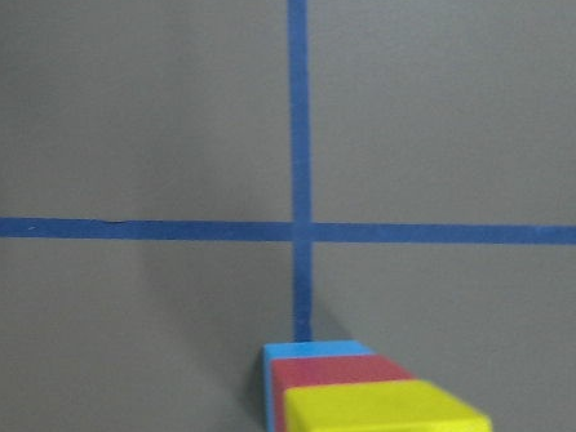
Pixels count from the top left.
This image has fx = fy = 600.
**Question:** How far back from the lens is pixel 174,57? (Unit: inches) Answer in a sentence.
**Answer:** The distance from the camera to pixel 174,57 is 12.1 inches.

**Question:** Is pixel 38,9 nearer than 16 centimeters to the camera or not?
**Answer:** nope

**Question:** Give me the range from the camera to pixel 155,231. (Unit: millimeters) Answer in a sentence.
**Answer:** In this image, the depth of pixel 155,231 is roughly 304 millimeters.

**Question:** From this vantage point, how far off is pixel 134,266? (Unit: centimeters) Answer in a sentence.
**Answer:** Seen from the camera, pixel 134,266 lies at a depth of 30.2 centimeters.

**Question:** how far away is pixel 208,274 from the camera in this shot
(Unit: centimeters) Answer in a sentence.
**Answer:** The camera sees pixel 208,274 at a depth of 30.7 centimeters.

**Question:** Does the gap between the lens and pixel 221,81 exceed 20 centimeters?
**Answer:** yep

